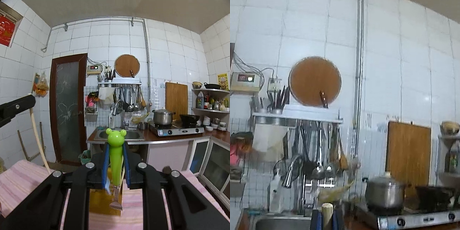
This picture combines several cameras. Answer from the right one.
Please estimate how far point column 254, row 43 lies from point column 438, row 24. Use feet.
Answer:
The distance is about 5.9 ft.
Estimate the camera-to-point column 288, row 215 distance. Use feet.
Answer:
I'd say 4.2 ft.
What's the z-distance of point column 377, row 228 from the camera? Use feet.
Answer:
Around 3.6 ft.
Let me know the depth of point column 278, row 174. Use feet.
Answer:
Estimated at 4.6 ft.
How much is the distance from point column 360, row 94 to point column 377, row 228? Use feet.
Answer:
They're about 3.2 ft apart.
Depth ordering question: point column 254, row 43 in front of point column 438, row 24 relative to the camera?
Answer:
yes
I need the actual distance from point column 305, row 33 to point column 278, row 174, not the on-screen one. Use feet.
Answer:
That's roughly 3.4 ft.
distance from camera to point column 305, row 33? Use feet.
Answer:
Looks like 5.4 ft.
